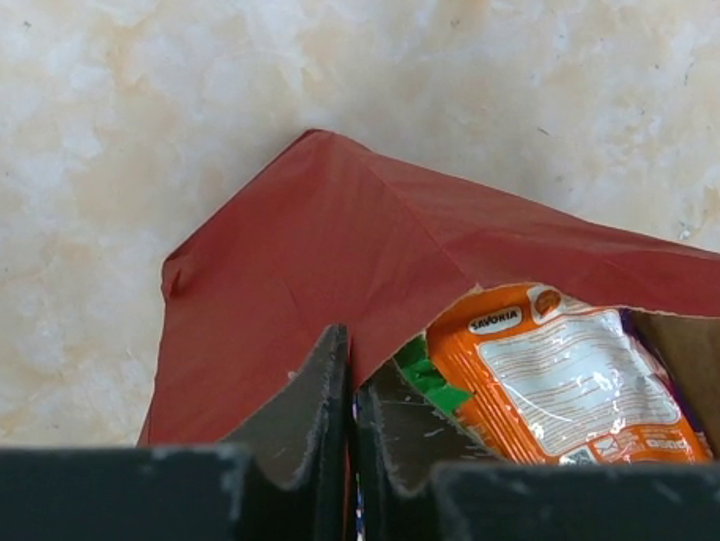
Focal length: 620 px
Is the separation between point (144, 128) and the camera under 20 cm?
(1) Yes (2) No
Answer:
(2) No
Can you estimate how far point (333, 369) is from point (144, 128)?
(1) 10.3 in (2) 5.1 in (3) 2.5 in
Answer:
(1) 10.3 in
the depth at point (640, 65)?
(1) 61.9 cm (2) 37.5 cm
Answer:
(2) 37.5 cm
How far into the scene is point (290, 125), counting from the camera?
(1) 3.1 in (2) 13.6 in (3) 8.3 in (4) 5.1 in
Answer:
(2) 13.6 in
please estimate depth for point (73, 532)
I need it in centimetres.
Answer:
3.1 cm
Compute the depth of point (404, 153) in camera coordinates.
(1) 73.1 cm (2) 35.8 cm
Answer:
(2) 35.8 cm
